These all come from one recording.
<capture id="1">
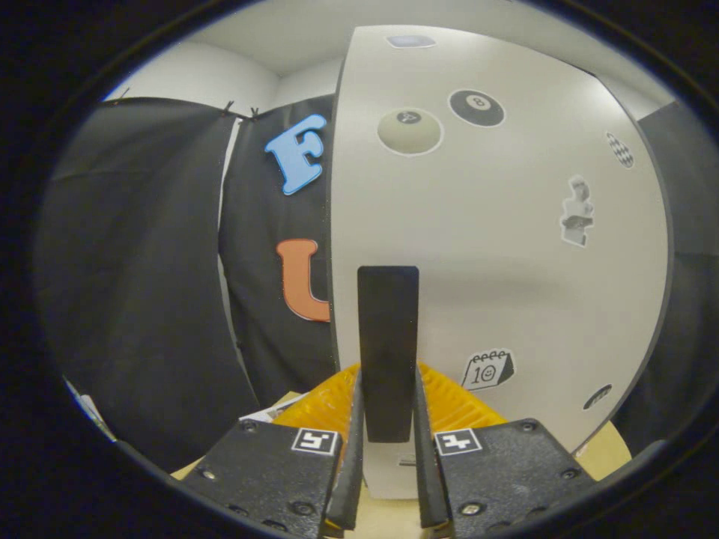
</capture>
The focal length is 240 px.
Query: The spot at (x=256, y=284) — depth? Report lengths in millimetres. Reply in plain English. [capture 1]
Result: 923mm, roughly.
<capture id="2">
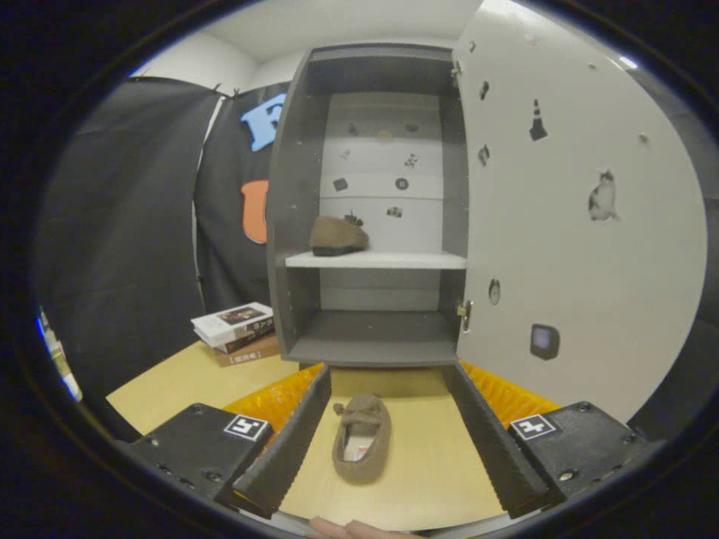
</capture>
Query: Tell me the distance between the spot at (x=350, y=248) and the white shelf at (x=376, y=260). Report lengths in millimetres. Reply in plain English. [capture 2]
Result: About 91mm apart.
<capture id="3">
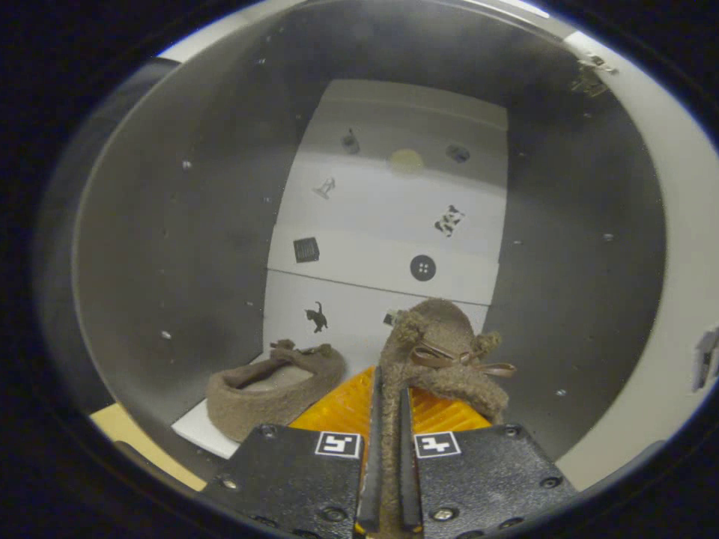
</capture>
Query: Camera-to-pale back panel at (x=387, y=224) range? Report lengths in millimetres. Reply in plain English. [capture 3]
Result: It's roughly 329mm from the lens.
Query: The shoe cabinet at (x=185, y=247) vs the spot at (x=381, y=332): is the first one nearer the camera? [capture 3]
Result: yes
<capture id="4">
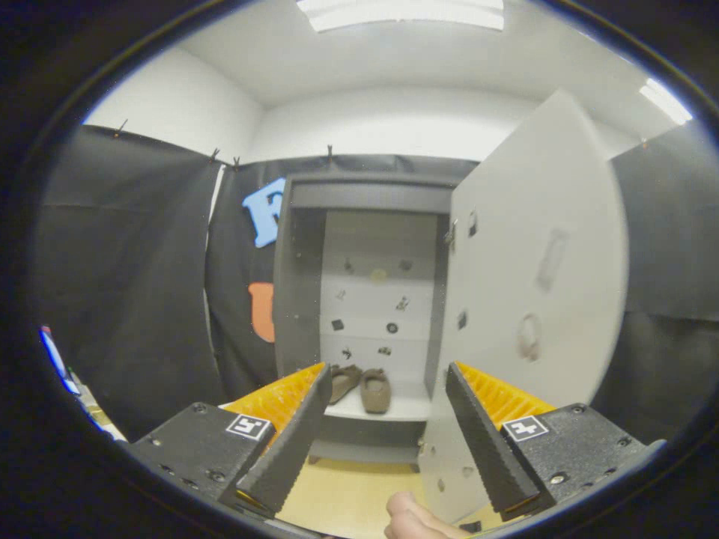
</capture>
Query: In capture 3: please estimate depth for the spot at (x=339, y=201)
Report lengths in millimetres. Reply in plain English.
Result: About 333mm.
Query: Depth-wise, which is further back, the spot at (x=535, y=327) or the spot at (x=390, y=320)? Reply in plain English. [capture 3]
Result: The spot at (x=390, y=320) lies farther out.
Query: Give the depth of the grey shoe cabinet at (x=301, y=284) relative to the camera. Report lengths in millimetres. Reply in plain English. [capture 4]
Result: Close to 598mm.
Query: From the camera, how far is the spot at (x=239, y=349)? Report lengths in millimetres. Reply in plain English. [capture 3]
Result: The depth is 281mm.
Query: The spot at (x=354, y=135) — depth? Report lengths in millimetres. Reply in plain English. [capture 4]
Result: I'd say 1200mm.
